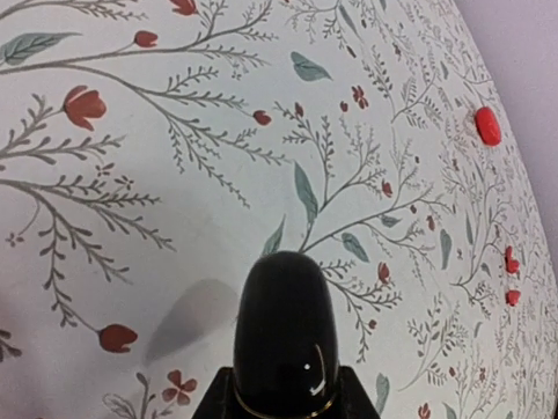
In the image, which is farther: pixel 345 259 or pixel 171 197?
pixel 345 259

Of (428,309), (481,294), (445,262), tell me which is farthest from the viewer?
(481,294)

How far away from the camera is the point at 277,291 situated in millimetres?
85

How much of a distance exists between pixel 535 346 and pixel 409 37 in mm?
396

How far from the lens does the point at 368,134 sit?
232 mm

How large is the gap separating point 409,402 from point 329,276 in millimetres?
95

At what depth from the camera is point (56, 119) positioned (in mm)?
109

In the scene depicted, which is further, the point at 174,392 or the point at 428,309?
the point at 428,309

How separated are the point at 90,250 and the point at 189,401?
5.7 centimetres

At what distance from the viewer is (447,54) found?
0.422 meters

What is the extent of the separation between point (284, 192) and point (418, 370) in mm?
134

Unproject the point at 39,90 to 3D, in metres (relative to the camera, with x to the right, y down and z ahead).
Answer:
(-0.077, -0.037, 0.106)

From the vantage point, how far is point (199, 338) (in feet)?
0.413

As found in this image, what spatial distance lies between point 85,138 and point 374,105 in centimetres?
18.8

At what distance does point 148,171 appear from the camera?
5.06 inches

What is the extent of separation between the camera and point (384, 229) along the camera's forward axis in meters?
0.217

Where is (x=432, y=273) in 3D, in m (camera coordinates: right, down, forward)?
(0.101, 0.043, 0.245)

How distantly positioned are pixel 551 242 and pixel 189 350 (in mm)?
737

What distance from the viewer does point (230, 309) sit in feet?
0.451

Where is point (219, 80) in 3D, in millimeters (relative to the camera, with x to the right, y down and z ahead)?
(-26, -55, 161)

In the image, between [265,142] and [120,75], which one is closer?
[120,75]

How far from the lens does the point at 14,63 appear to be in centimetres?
10.1

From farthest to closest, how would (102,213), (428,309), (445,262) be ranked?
(445,262), (428,309), (102,213)
